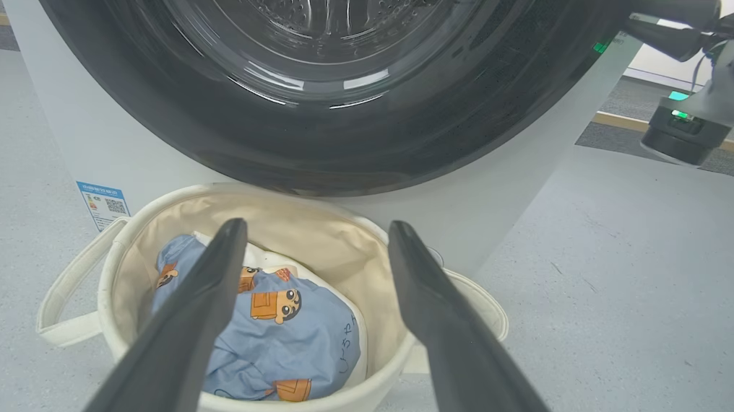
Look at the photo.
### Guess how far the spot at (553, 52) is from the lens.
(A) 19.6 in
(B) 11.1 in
(B)

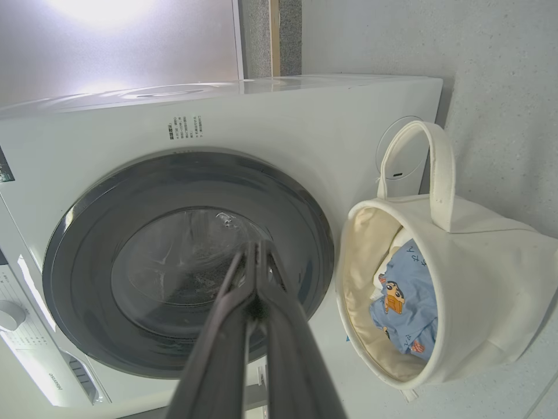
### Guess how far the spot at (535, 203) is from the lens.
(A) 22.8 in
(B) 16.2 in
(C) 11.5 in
(B)

